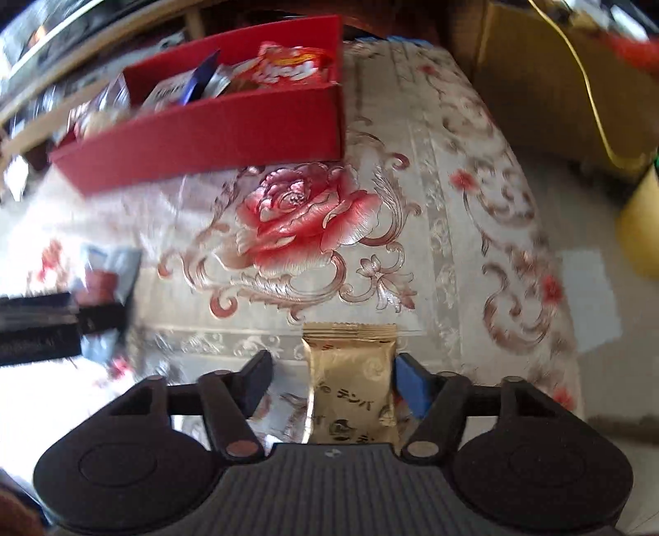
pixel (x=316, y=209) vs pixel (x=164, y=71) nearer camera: Pixel (x=316, y=209)
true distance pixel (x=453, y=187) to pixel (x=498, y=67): 11 inches
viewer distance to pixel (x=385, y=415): 5 inches
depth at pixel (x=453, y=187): 8 inches
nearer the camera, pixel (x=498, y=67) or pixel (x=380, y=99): Pixel (x=380, y=99)
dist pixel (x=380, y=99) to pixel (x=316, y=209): 6 inches
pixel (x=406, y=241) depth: 7 inches
